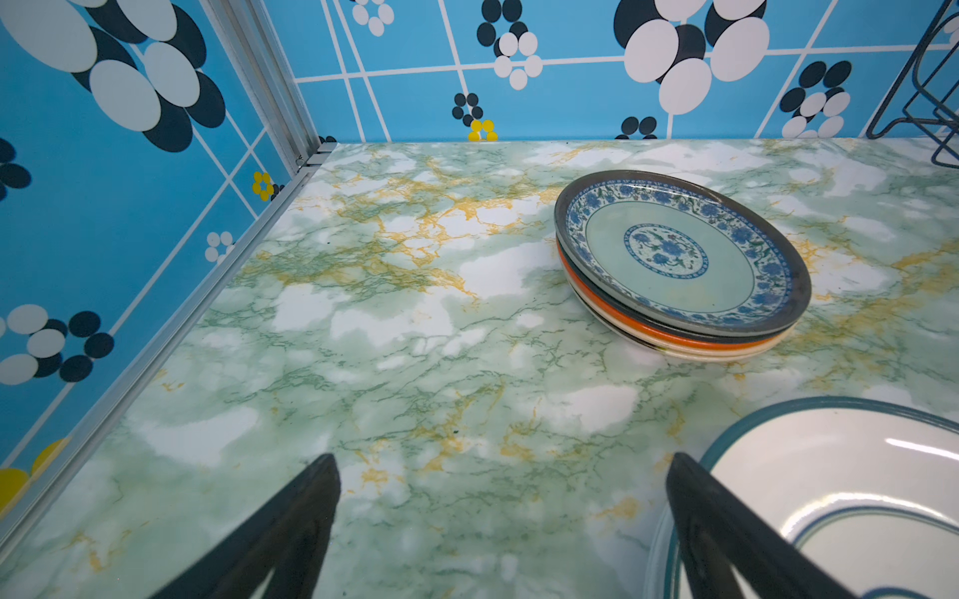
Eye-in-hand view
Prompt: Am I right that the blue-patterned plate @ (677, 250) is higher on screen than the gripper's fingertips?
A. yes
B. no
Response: A

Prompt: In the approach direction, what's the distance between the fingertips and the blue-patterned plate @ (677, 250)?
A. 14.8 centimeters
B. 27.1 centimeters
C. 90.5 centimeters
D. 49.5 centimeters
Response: A

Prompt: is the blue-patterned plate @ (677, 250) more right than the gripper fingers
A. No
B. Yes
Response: B

